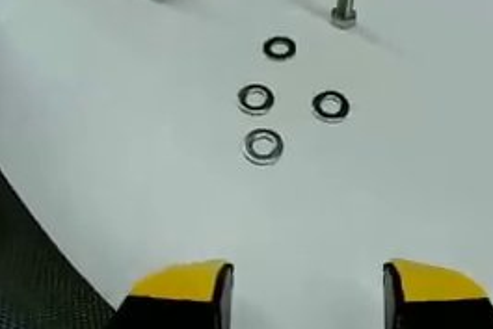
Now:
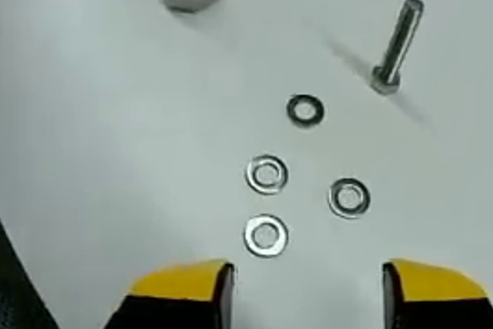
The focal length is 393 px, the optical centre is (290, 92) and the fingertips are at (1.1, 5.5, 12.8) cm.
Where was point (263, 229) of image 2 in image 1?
[259, 142]
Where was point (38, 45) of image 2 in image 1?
[34, 39]
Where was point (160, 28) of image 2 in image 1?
[141, 10]
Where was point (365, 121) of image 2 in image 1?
[333, 50]
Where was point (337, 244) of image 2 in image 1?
[326, 144]
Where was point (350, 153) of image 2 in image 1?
[325, 74]
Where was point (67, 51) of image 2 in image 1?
[62, 39]
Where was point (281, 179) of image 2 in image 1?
[268, 101]
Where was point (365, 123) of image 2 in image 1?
[333, 51]
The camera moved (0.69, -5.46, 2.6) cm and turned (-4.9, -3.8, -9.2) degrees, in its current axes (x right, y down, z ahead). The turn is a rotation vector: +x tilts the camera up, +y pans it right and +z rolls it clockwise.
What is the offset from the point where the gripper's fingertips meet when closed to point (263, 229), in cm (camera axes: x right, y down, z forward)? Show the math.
Match in image 1: (259, 142)
Lens distortion: small
Corrected for the turn = (259, 142) rotated by (4.9, 3.8, 9.2) degrees = (280, 105)
Shift in y = 105 - 229 = -124 px
Pixels from centre = 105 - 92 = 13 px
Depth = (focal length * move down - pixels from centre * move ahead) / shift = (393 * (-5.46) - 13 * 2.6) / (-124) = (-2145.78 - 33.8) / (-124) = -2179.58 / (-124) = 17.6 cm
Right of the camera ~ -1.3 cm
Down from the camera ~ 6.4 cm
Offset = (right, down, depth) - fingertips = (-1.3, 6.4, 17.6) - (1.1, 5.5, 12.8) = (-2.4, 0.9, 4.8) cm
Is that point where the fingertips would close? no
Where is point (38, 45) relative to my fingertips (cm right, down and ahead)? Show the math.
Match in image 1: (34, 39)
Lens distortion: too large to triangulate
Estimated depth ~ 21.7 cm
Right of the camera ~ -16.6 cm
Down from the camera ~ -3.1 cm
Offset = (right, down, depth) - fingertips = (-16.6, -3.1, 21.7) - (1.1, 5.5, 12.8) = (-17.7, -8.6, 8.9) cm
Is that point where the fingertips would close? no
